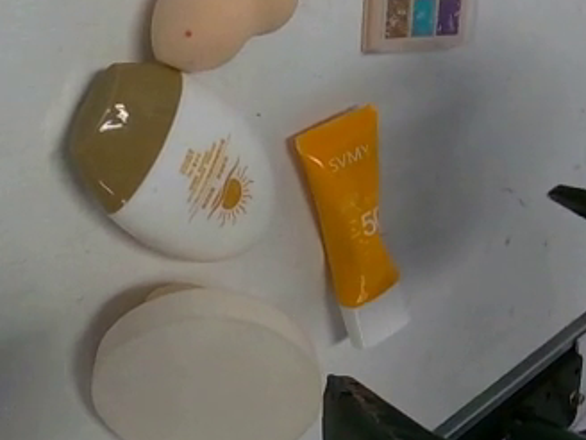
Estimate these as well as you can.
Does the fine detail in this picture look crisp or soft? Soft
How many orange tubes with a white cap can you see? There is one orange tube with a white cap.
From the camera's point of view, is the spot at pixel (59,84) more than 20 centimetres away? yes
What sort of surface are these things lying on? A plain, pale grey-white surface
